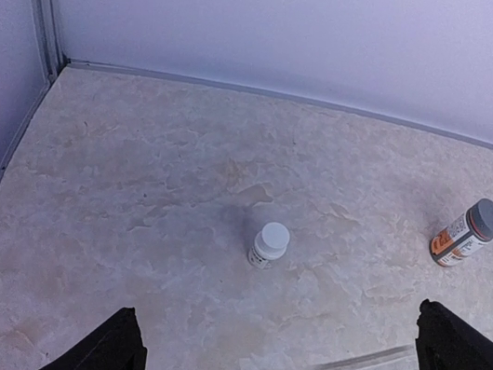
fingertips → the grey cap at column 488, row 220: 0.363 meters
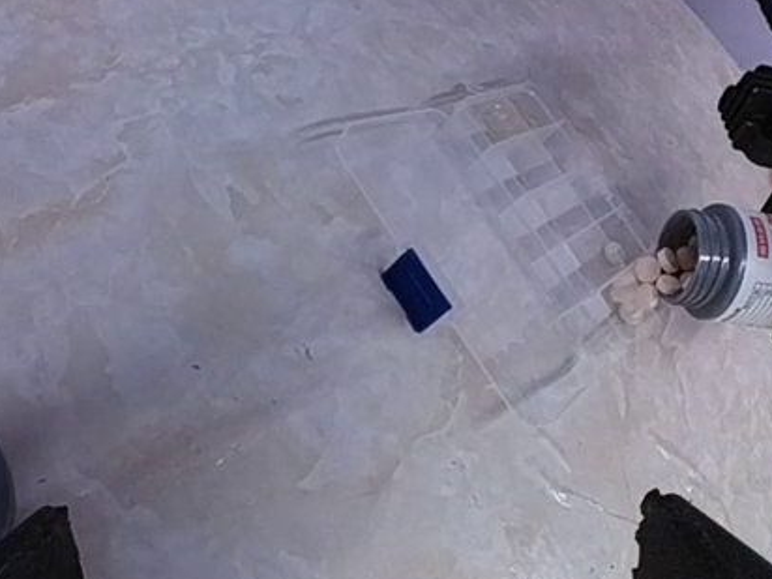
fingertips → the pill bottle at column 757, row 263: 0.223 meters
